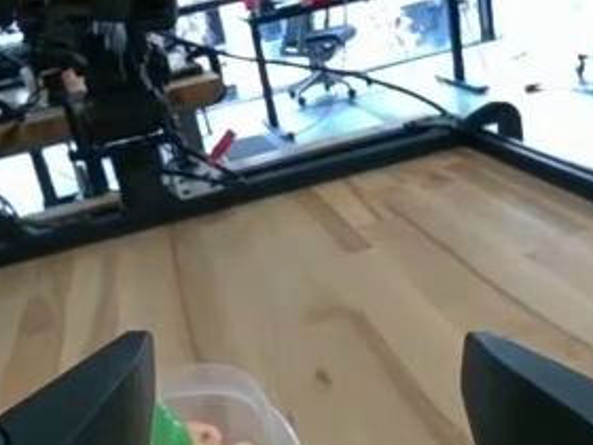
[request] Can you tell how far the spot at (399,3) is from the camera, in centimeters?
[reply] Around 447.7 cm.
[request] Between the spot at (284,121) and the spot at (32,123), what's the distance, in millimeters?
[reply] Around 2827 mm.
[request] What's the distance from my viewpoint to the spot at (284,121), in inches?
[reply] Around 174.8 in.
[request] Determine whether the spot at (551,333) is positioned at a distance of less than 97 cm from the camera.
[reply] Yes.
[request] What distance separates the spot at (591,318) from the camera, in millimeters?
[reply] Around 436 mm.
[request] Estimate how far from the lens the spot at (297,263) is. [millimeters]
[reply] Around 595 mm.
